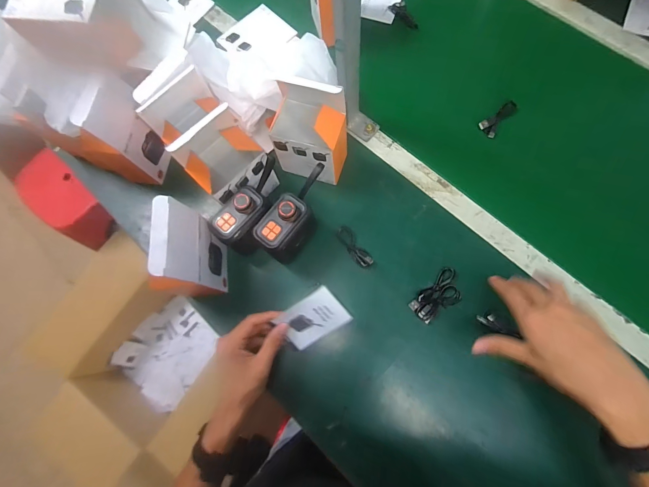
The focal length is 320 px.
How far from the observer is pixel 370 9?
0.642m

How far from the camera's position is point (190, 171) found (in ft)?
1.455

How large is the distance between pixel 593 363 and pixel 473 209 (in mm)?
267

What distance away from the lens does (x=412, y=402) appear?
457mm

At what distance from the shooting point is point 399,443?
44.6 cm

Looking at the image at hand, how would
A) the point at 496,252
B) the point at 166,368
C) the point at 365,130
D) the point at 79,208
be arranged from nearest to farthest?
the point at 496,252 < the point at 365,130 < the point at 79,208 < the point at 166,368

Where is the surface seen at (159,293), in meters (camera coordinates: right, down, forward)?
(-0.549, 0.167, 1.076)

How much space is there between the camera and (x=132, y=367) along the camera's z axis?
1.137 meters

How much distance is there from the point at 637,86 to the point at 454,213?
1.498 ft

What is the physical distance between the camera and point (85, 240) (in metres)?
0.919

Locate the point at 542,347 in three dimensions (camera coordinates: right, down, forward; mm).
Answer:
(232, 111, 346)

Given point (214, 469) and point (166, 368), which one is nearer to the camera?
point (214, 469)

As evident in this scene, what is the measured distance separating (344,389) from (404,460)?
0.118m

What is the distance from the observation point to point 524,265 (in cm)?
49.3

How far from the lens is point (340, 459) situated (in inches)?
17.62

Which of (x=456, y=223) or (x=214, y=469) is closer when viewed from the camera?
(x=214, y=469)

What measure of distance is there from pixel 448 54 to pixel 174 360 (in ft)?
3.997

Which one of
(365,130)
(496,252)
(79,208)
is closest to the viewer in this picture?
(496,252)

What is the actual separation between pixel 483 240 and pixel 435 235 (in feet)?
0.247

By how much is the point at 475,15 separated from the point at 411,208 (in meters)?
0.489

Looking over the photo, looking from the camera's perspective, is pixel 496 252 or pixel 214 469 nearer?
pixel 214 469

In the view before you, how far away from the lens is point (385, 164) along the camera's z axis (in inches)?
21.81

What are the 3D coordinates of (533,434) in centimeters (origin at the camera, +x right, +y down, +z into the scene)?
(27.8, 25.3, 43.0)
